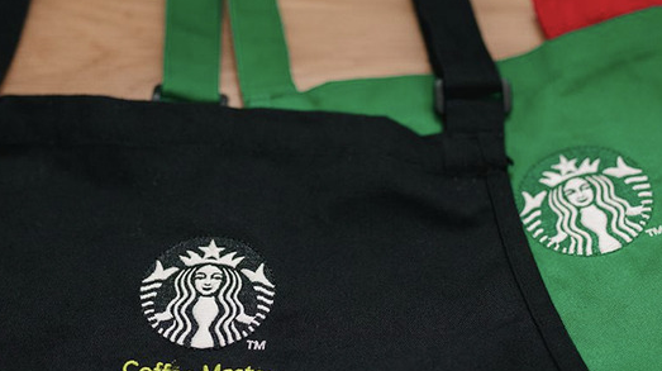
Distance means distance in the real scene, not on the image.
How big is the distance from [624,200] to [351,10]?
31 cm

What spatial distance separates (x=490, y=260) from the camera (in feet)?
1.99

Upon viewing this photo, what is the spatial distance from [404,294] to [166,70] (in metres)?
0.29

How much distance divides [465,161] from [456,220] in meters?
0.05

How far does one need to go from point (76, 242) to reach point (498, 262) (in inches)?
12.3

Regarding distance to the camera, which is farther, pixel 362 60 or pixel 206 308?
pixel 362 60

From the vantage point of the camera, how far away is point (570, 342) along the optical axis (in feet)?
1.86

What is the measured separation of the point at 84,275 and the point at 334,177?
0.65 feet

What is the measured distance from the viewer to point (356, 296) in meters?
0.58

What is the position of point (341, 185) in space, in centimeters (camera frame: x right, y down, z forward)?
(1, 0, 62)

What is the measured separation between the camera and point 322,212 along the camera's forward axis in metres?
0.62

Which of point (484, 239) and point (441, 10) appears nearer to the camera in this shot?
point (484, 239)

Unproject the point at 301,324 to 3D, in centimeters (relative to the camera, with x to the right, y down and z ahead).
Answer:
(-2, 10, 57)

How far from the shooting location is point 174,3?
0.74 m

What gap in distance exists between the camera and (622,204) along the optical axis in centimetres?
64

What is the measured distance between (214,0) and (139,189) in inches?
9.2

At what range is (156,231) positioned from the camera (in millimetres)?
596

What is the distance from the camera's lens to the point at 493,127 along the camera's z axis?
66 cm

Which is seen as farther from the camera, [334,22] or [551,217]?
[334,22]

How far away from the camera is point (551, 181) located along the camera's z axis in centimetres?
65

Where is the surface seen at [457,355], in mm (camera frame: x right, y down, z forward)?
(86, 116, 560)
